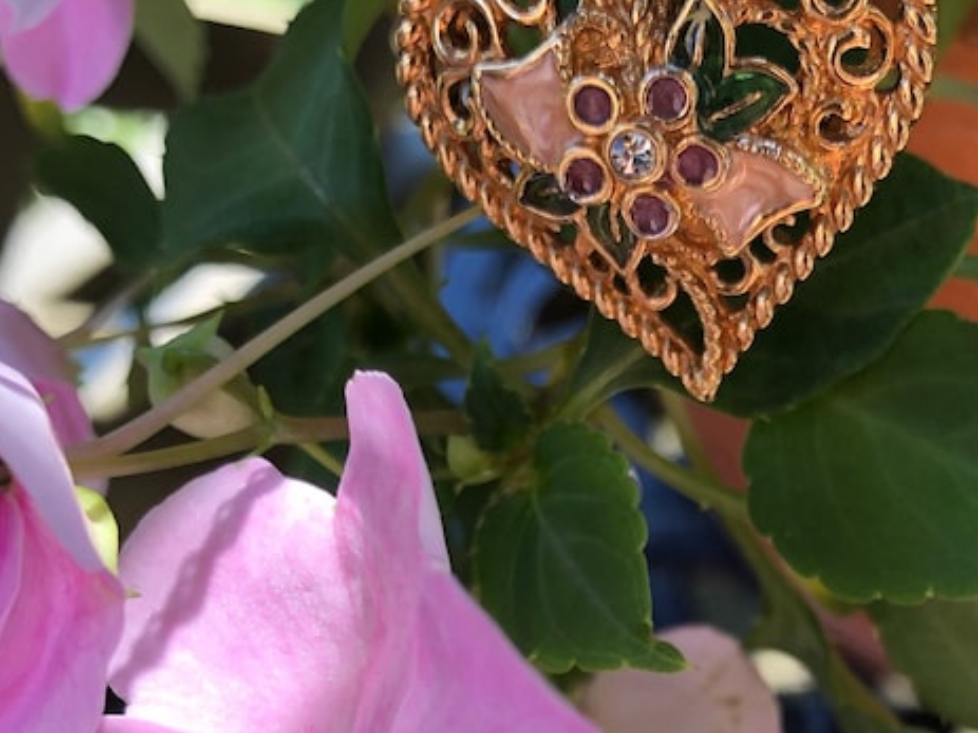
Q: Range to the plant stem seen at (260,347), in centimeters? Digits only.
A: 19.5
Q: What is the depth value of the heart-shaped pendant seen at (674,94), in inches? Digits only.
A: 7.6
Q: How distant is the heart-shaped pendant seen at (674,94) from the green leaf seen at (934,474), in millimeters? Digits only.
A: 44
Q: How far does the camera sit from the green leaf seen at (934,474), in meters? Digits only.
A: 0.212
